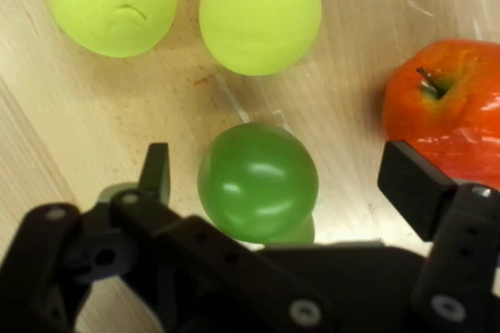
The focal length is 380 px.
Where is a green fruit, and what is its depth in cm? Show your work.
Position in the image: (258, 171)
Opposite edges: (230, 128), (283, 235)
Apparent size = √((283 - 230)² + (235 - 128)²) = 119 px
Physical size ≈ 6.6 cm
Distance = focal length · physical size / apparent size = 380 · 6.6 / 119 = 21.1 cm
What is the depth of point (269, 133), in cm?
21.0
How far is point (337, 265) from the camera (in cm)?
8.8
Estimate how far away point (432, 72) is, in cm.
22.1
